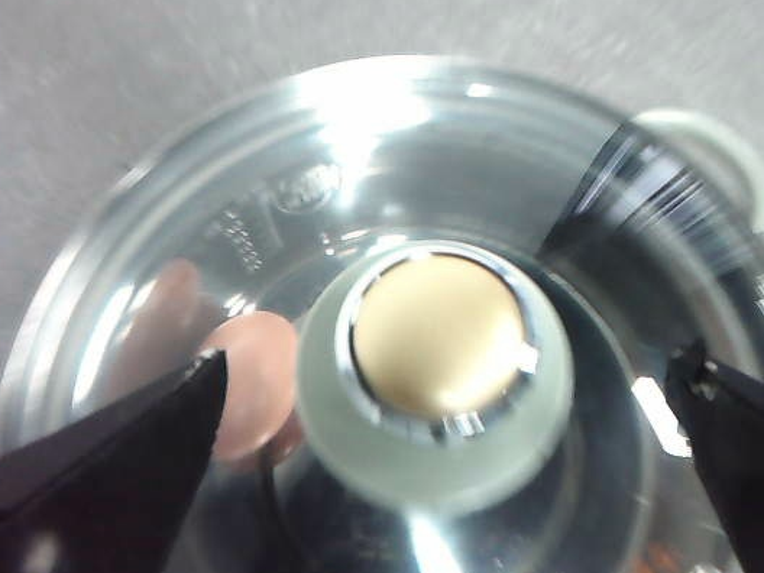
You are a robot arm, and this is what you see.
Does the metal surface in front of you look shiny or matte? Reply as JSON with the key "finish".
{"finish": "shiny"}
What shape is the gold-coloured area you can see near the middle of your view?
It is round.
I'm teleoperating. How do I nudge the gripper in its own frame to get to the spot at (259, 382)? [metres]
left 0.076, down 0.075 and forward 0.111
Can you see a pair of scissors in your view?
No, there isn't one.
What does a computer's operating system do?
It manages the computer's hardware and lets other programs run on it.
